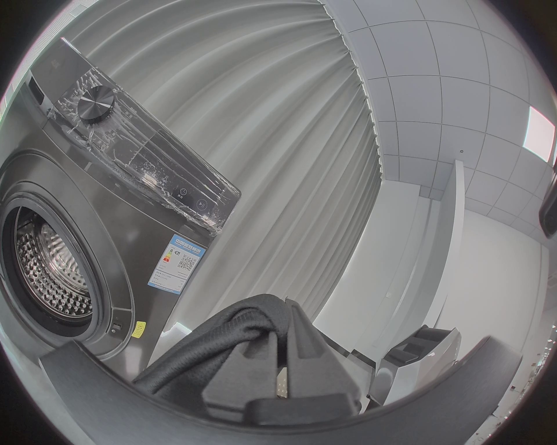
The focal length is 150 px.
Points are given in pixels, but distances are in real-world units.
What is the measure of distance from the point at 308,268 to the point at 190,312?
3.498 feet

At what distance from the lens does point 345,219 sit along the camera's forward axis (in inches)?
65.14

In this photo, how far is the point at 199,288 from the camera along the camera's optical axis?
0.787m

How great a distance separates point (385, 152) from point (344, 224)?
1.514 m

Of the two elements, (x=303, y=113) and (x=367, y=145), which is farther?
(x=367, y=145)

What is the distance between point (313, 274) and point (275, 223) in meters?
0.856

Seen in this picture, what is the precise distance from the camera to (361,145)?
1.523 m

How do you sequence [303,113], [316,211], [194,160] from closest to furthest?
[194,160]
[303,113]
[316,211]

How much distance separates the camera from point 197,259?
254mm

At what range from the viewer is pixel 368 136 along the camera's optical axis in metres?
1.607

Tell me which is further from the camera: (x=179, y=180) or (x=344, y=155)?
(x=344, y=155)

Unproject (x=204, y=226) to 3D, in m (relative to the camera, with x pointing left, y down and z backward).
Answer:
(0.128, 0.007, -0.243)

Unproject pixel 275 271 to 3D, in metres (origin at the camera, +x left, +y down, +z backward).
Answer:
(0.024, 0.364, -1.103)

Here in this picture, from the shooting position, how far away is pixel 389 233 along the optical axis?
2.060 m

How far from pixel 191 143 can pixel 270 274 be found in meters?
0.962

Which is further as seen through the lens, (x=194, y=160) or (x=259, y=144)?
(x=259, y=144)

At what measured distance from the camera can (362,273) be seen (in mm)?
2030

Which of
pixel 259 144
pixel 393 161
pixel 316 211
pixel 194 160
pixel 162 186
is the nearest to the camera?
pixel 162 186

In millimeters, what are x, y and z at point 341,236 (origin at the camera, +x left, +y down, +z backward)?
(-728, 161, -1671)

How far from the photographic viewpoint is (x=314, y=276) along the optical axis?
155.9 centimetres

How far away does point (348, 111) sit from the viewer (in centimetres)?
117.1

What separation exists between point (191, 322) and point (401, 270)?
2561 mm

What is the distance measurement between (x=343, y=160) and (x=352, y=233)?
1.051m
